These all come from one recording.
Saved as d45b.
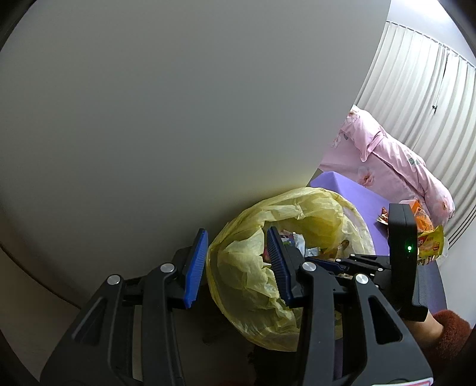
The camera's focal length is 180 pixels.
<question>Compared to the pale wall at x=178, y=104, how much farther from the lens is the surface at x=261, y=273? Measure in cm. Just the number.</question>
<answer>3.8</answer>
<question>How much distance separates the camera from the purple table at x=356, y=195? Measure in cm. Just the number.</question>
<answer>42.9</answer>
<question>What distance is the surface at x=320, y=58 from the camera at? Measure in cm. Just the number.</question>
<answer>14.2</answer>
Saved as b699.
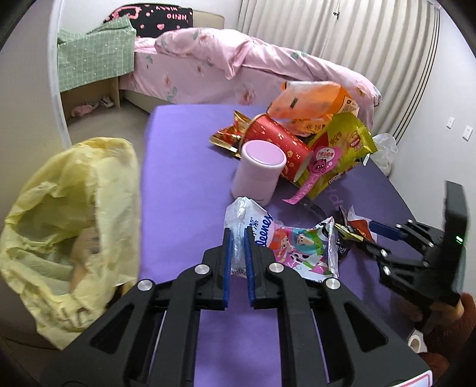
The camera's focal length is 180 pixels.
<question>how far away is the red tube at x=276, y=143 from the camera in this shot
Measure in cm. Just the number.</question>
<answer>21.4</answer>
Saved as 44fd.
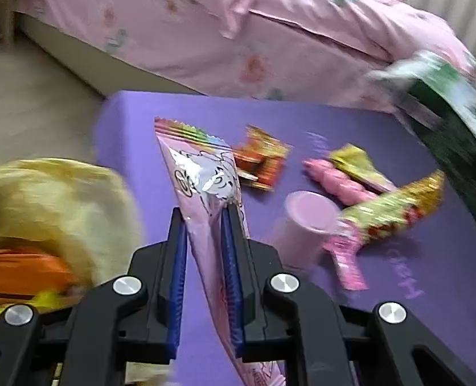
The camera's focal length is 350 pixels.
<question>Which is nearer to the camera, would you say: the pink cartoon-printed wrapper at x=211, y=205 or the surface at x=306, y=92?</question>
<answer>pink cartoon-printed wrapper at x=211, y=205</answer>
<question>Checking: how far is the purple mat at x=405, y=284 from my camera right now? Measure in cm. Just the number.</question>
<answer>34.9</answer>
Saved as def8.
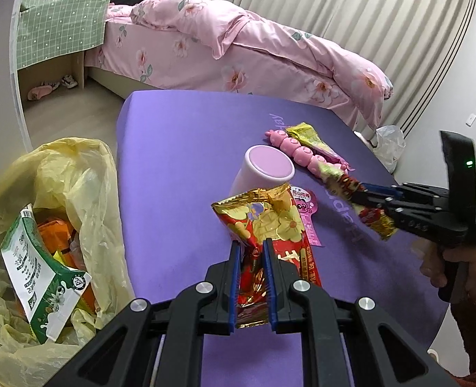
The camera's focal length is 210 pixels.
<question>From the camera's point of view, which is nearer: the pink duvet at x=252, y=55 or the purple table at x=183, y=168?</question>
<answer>purple table</answer>
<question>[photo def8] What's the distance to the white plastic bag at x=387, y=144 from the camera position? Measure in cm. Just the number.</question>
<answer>152.5</answer>
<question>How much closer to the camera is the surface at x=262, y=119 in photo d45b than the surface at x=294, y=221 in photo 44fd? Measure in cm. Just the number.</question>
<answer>11.1</answer>
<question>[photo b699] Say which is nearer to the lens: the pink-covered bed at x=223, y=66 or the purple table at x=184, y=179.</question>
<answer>purple table</answer>
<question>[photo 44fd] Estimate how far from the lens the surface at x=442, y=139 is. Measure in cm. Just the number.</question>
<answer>18.3</answer>
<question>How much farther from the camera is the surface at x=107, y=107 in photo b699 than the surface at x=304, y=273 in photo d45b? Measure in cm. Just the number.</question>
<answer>128.0</answer>
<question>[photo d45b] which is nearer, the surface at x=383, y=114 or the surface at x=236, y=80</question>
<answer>surface at x=236, y=80</answer>
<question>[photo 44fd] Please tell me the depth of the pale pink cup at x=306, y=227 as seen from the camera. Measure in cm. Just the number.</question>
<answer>28.4</answer>
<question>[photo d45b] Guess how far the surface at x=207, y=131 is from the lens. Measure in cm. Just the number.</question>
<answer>16.2</answer>
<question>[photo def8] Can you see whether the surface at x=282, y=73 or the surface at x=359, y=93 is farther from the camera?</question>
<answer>surface at x=282, y=73</answer>
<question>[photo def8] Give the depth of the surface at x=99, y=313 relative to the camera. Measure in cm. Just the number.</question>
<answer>11.3</answer>
